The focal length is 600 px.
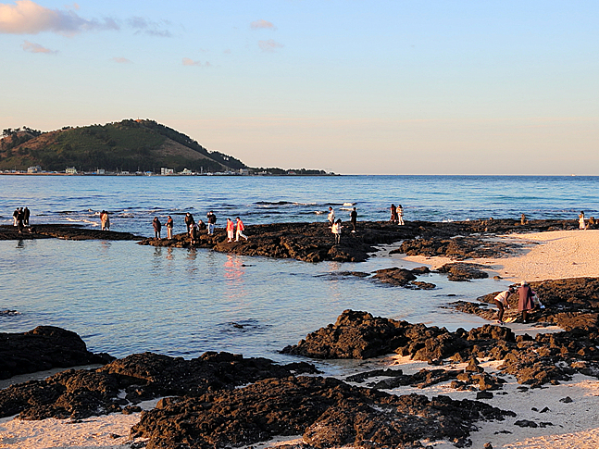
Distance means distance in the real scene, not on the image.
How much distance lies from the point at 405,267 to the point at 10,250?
883 inches

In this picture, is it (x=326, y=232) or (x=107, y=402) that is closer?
(x=107, y=402)

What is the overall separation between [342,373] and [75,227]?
39.4m

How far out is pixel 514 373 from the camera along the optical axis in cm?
1134

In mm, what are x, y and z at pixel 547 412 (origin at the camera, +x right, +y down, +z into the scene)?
(3930, 2984, 9305)

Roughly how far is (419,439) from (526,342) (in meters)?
6.04

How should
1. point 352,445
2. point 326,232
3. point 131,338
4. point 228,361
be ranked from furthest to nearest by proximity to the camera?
point 326,232, point 131,338, point 228,361, point 352,445

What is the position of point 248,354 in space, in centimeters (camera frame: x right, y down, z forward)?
(-117, 302, 1429)

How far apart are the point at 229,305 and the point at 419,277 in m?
8.90

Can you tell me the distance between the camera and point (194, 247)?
36.6 m

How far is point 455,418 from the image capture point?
29.1 feet

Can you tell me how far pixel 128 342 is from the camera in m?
15.5

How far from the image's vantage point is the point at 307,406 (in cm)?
941

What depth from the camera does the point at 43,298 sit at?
2155 centimetres

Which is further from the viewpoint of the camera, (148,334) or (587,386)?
(148,334)

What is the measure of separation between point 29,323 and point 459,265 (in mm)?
17026

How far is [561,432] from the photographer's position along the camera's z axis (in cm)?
855

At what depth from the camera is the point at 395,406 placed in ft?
30.9

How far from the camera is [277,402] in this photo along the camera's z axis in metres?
9.56

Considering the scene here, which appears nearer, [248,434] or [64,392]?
[248,434]

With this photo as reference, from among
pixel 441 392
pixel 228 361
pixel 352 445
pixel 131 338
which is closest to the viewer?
pixel 352 445

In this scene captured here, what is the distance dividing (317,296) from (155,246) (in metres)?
19.0

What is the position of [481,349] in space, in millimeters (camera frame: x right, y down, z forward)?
(3995, 2743, 12967)
